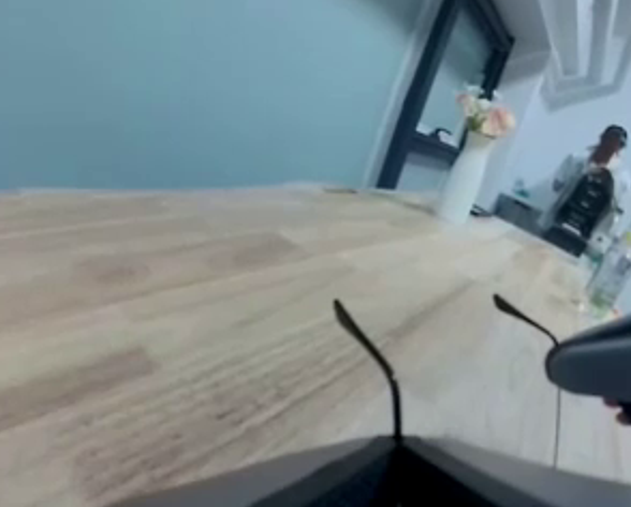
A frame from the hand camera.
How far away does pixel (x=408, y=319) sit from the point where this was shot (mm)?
312 mm
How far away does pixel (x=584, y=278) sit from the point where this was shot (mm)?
696 mm
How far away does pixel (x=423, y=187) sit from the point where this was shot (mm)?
2009 mm
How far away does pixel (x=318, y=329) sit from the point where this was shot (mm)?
266 mm
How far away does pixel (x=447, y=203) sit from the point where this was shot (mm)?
787 mm
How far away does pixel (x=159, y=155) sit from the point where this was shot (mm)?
764 mm
